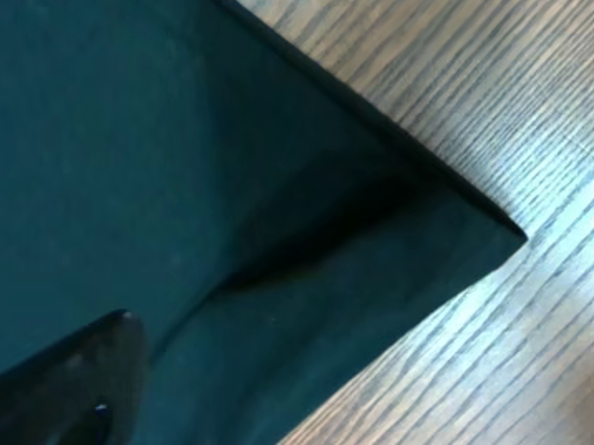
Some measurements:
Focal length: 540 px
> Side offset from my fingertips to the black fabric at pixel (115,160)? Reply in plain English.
The TCP must translate sideways to align with the black fabric at pixel (115,160), by 9.7 centimetres to the left.
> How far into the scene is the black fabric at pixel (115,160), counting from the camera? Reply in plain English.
Along the camera's viewing axis, the black fabric at pixel (115,160) is 19.9 centimetres out.
